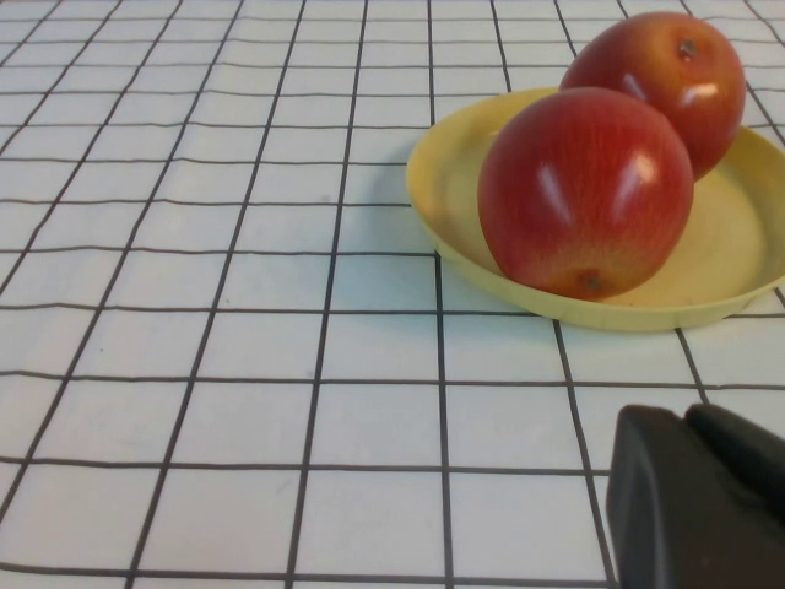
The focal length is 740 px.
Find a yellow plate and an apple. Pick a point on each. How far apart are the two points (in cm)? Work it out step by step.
Yellow plate: at (726, 260), depth ≈ 32.7 cm
Apple: at (669, 60), depth ≈ 29.8 cm
Difference across the image ≈ 8.6 cm
Depth difference = 32.7 − 29.8 = 2.9 cm
Straight-line distance = √(difference across the image² + depth difference²) = √(8.6² + 2.9²) = 9.1 cm
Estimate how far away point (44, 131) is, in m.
0.430
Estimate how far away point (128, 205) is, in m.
0.373
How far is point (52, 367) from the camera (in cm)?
29.1
